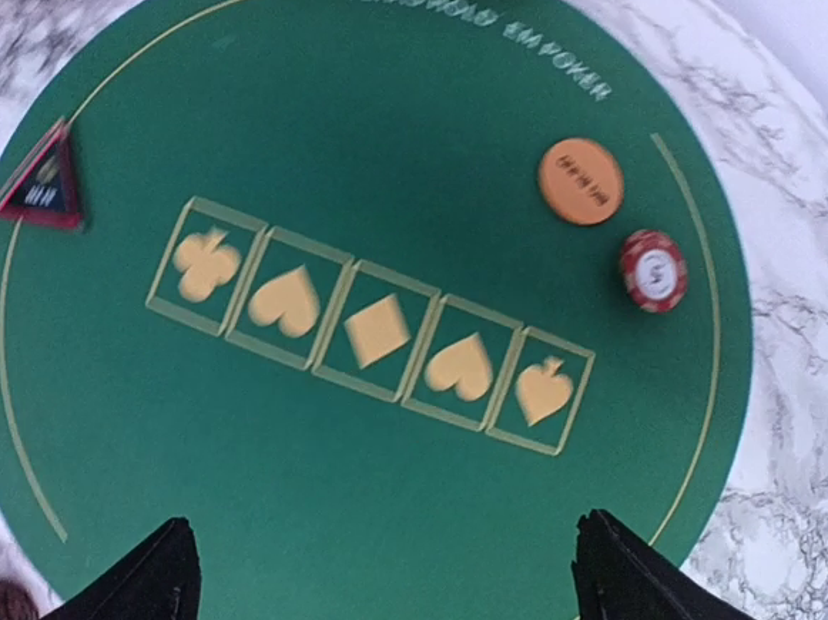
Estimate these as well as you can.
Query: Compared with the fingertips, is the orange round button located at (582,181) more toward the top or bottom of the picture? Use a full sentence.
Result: The orange round button located at (582,181) is closer to the top edge than the fingertips.
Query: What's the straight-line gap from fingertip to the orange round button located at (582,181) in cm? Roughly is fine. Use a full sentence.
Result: The Euclidean distance from the gripper fingertips to the orange round button located at (582,181) is 22cm.
